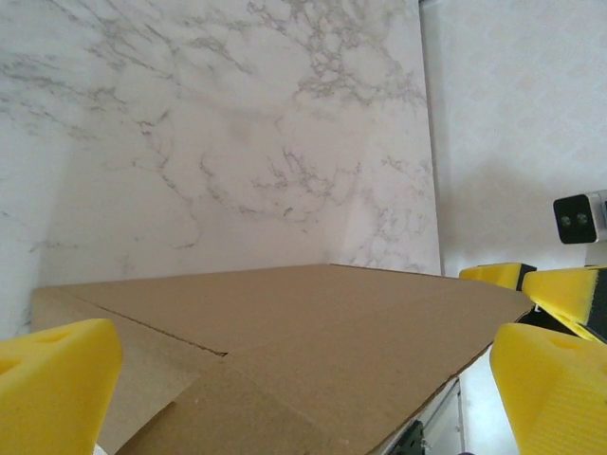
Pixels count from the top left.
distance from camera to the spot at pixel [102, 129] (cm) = 23.8
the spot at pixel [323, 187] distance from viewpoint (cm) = 42.2
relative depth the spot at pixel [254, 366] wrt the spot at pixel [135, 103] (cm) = -14.7
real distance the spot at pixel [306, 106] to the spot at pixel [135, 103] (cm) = 19.7
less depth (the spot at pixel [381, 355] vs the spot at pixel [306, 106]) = spot at pixel [381, 355]
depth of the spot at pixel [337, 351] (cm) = 12.6
